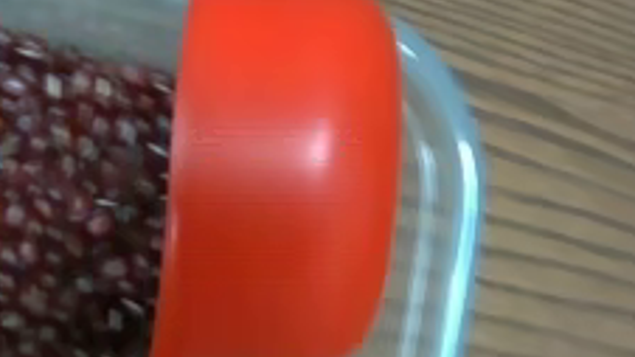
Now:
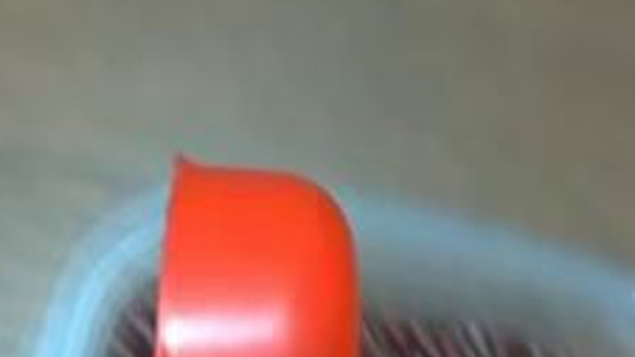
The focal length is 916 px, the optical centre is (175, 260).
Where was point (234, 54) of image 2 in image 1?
out of view
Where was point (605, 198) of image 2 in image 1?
out of view
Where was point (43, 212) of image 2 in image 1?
out of view
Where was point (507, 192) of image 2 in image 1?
out of view
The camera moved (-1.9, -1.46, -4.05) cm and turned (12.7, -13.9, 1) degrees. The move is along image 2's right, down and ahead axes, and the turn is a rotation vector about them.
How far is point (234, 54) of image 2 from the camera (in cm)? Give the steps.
Match in image 1: out of view, so can't triangulate
Estimated depth ~ 30.9 cm
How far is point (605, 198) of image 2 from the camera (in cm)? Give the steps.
Match in image 1: out of view, so can't triangulate
Estimated depth ~ 29.7 cm
